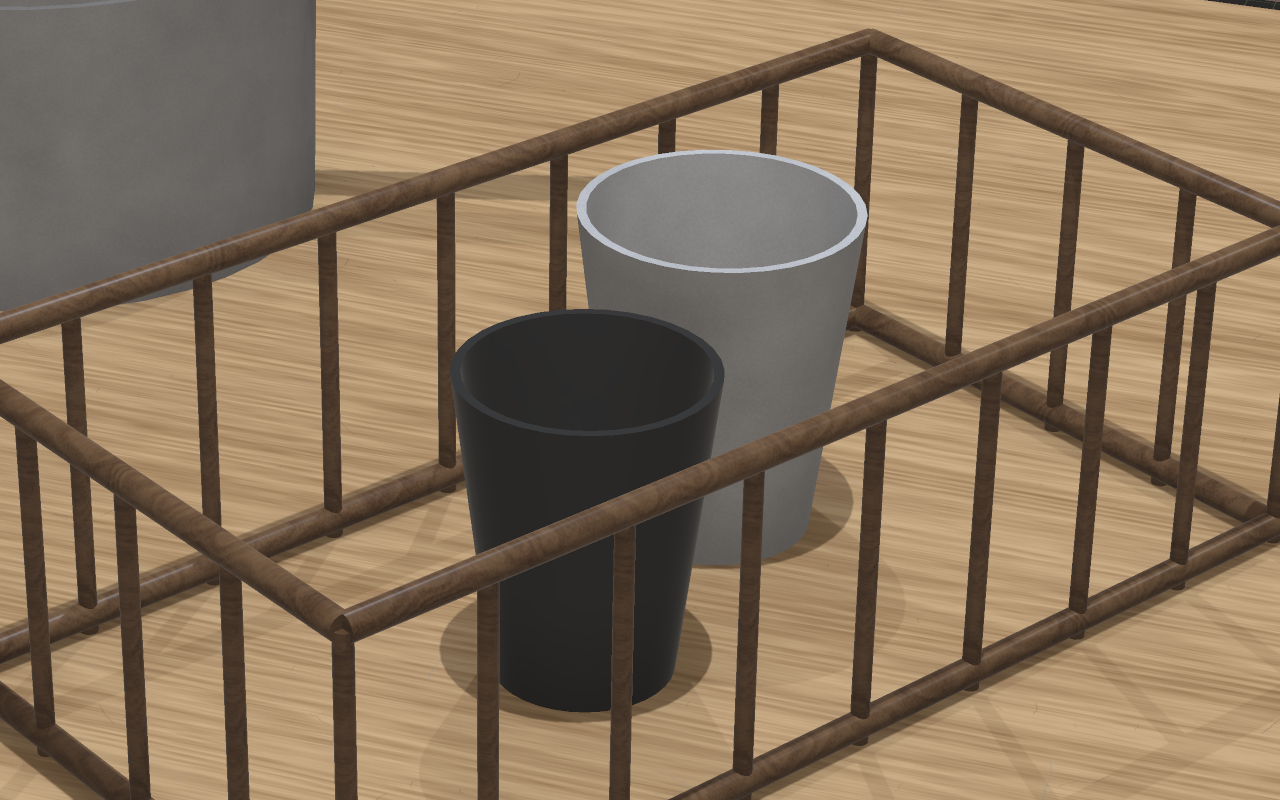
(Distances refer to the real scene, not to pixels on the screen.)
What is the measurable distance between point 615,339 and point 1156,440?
0.681ft

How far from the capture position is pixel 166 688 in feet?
3.494

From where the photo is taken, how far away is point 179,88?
4.127 ft

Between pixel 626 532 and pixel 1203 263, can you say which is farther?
pixel 1203 263

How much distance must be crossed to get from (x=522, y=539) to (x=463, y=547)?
222 mm

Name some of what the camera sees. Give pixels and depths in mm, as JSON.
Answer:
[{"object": "cup", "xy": [736, 309], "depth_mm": 1079}]

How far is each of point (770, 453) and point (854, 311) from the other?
31.1cm

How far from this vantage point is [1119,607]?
43.48 inches

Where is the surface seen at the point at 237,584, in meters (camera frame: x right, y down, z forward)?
(-0.102, 0.047, 0.923)

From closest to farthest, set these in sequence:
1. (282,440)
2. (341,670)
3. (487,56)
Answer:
(341,670) → (282,440) → (487,56)

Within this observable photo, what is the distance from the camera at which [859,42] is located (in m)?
1.221

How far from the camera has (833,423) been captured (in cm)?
98.2

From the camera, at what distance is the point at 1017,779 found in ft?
3.385

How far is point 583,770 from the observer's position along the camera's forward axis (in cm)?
103.1

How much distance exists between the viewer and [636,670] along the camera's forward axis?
1.055m

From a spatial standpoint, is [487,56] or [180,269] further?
[487,56]

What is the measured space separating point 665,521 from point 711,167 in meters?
0.162

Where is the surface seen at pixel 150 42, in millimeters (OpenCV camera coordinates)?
(-168, -122, 1243)
